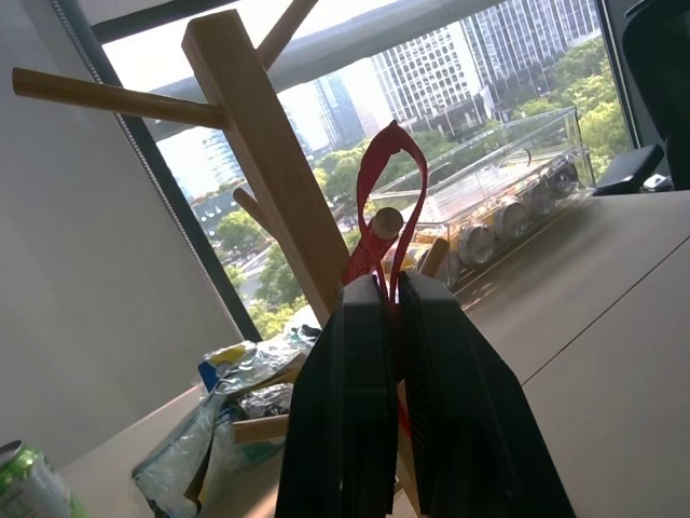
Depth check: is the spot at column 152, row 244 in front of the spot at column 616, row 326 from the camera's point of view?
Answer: nope
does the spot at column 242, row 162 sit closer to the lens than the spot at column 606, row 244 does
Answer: yep
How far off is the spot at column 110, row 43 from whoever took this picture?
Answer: 26.5 inches
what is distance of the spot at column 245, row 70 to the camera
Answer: 6.5 inches
